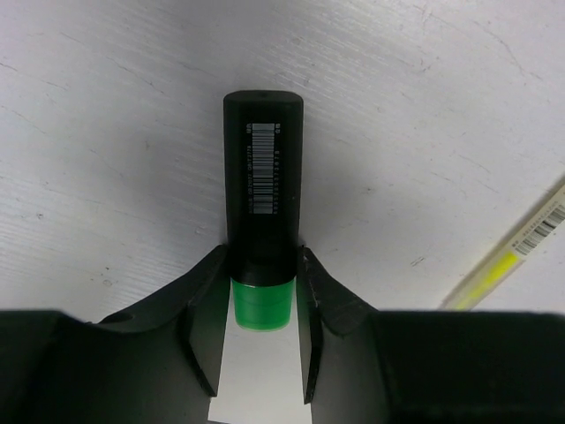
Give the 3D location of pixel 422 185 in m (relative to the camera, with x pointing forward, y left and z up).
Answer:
(0.129, -0.055, 0.011)

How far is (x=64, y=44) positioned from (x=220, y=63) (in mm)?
44

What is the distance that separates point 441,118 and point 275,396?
0.667ft

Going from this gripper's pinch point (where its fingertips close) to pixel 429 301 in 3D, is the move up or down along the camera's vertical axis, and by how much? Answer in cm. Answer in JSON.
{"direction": "down", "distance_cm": 2.6}

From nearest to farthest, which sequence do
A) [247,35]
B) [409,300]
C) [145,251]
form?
[247,35], [145,251], [409,300]

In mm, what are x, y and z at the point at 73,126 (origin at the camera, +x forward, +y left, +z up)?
(113, 66, 29)

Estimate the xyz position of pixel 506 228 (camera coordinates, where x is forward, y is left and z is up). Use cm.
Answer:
(14.2, -9.6, -0.5)

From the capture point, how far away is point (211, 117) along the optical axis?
0.112m

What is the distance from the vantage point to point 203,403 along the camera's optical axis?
0.103 metres

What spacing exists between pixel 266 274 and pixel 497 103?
9.8 centimetres

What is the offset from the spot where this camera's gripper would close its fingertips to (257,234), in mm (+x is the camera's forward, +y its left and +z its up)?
(-25, 1, 10)

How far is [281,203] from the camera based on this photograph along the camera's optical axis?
0.119m

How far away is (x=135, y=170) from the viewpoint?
0.124m

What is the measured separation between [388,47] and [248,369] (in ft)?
0.616

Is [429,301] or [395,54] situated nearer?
[395,54]

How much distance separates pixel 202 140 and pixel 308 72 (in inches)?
1.60

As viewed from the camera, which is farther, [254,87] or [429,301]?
[429,301]

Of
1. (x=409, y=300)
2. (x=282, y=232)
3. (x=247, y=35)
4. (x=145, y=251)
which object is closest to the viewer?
(x=247, y=35)

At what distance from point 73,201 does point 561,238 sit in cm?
20.2

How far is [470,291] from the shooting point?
16.0cm

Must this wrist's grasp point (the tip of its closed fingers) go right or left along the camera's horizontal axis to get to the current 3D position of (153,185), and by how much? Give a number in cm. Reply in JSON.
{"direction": "left", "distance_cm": 4.0}

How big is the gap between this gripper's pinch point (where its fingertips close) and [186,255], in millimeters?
33

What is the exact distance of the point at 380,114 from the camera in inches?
4.41

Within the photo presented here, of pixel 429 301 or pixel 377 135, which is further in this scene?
pixel 429 301

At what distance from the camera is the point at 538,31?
9.8 cm

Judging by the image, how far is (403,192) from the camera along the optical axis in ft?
0.430

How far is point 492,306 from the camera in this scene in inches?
6.91
